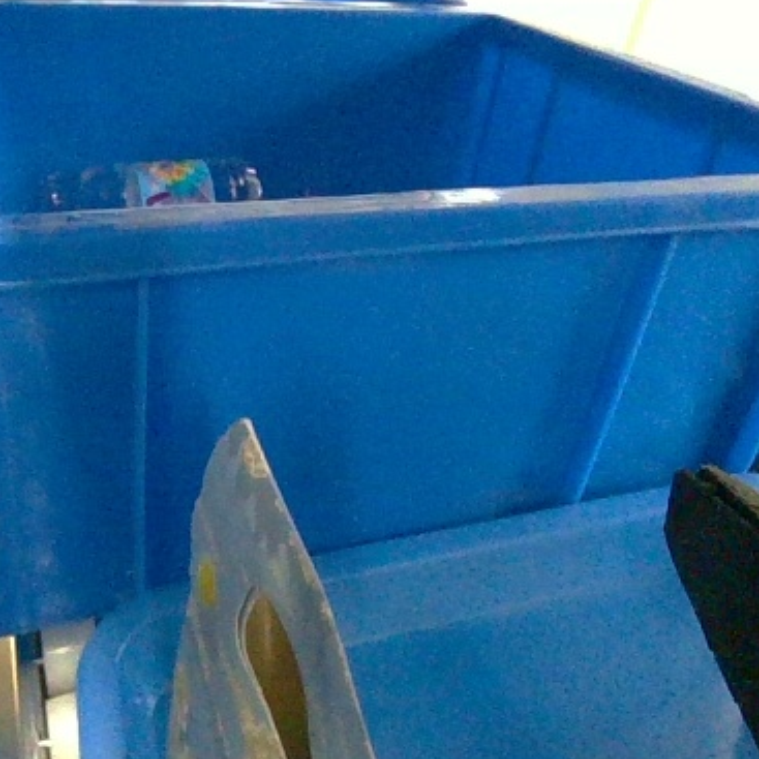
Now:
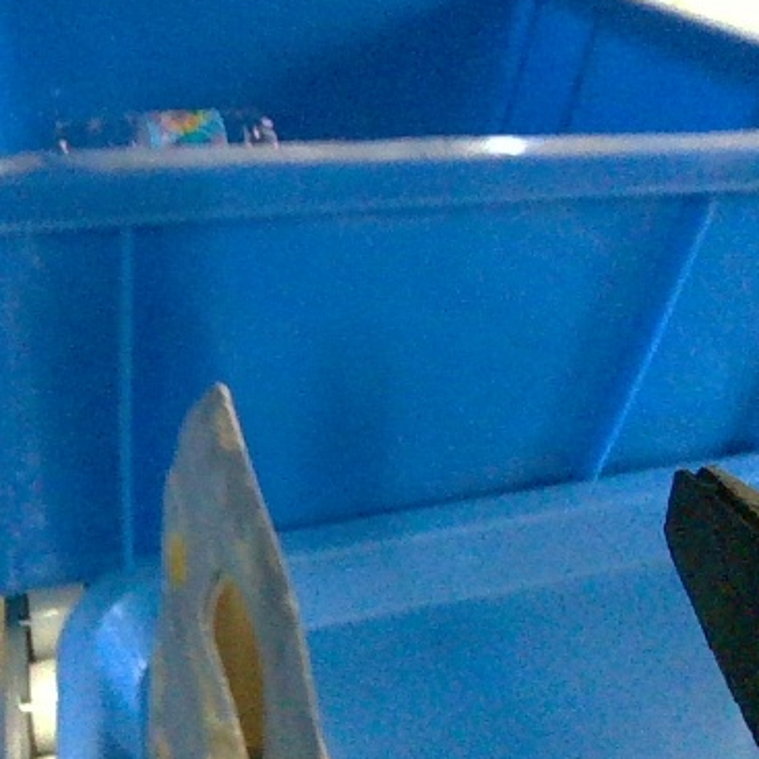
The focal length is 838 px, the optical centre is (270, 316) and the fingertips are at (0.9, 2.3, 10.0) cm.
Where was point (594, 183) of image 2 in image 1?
[565, 228]
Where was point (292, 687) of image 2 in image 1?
[334, 685]
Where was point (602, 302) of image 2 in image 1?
[576, 338]
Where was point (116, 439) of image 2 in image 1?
[128, 479]
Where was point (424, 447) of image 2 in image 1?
[411, 480]
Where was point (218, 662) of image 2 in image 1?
[253, 673]
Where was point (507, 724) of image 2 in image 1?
[503, 736]
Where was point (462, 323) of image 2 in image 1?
[444, 360]
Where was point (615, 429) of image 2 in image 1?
[592, 455]
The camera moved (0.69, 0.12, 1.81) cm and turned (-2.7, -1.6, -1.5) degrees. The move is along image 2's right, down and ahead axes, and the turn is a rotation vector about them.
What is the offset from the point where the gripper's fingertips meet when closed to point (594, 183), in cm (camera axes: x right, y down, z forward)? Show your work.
Same point in image 1: (565, 228)
Lens distortion: small, but the parallax is too slight for a reliable depth
Estimated depth ≈ 25.2 cm
Right of the camera = (x − centre x) × depth ÷ focal length = (594 − 270) × 25.2 ÷ 838 = 9.7 cm
Down from the camera = (y − centre y) × depth ÷ focal length = (183 − 316) × 25.2 ÷ 838 = -4.0 cm
From the fingertips = (right, down, depth) − fingertips = (9.7, -4.0, 25.2) − (0.9, 2.3, 10.0) = (8.8, -6.3, 15.2) cm
Between the fingers? no
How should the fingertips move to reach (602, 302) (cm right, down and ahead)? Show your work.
Same point in image 1: (576, 338)
Lens distortion: small
Without the rotation = (576, 338) rotated by (2.7, 1.6, 1.5) degrees = (603, 307)
Shift in y = 307 − 302 = 5 px, too small to triangulate
Estimated depth ≈ 29.1 cm
Right of the camera = (x − centre x) × depth ÷ focal length = (602 − 270) × 29.1 ÷ 838 = 11.5 cm
Down from the camera = (y − centre y) × depth ÷ focal length = (302 − 316) × 29.1 ÷ 838 = -0.5 cm
From the fingertips = (right, down, depth) − fingertips = (11.5, -0.5, 29.1) − (0.9, 2.3, 10.0) = (10.6, -2.8, 19.1) cm
Between the fingers? no
